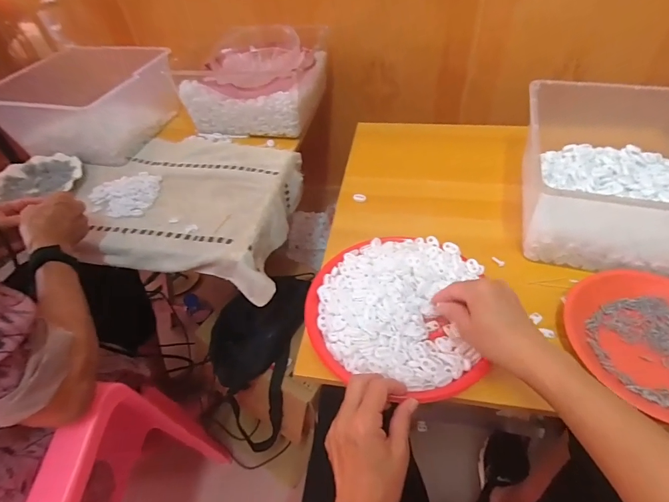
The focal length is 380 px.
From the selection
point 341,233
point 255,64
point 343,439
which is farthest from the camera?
point 255,64

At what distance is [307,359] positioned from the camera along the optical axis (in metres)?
0.470

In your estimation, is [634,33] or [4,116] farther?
[634,33]

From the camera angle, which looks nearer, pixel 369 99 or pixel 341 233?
pixel 341 233

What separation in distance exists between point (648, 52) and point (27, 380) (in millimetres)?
1167

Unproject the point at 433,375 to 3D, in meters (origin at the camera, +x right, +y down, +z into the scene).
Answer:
(0.111, 0.140, 0.426)

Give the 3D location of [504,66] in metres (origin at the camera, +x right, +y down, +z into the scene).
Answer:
(0.395, -0.428, 0.875)

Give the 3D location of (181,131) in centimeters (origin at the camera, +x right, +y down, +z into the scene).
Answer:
(-34.7, -27.1, 85.7)

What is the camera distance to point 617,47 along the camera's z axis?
31.61 inches

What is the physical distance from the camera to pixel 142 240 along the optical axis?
0.619m

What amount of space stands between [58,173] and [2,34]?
29.53 inches

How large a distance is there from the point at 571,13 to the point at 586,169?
42.5 centimetres

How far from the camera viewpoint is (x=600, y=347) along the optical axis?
1.479 ft

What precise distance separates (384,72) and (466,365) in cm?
76.4

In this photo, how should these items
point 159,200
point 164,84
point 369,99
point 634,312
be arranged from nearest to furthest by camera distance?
point 634,312 → point 159,200 → point 164,84 → point 369,99

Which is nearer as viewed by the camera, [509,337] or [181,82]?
[509,337]

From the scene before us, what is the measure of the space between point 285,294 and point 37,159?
21.84 inches

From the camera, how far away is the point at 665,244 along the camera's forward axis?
1.618 ft

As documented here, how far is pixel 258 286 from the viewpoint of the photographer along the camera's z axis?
602mm

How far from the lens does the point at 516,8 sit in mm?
796

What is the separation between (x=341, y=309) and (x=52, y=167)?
0.655m

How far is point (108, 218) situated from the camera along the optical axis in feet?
2.148

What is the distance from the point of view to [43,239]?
514 millimetres
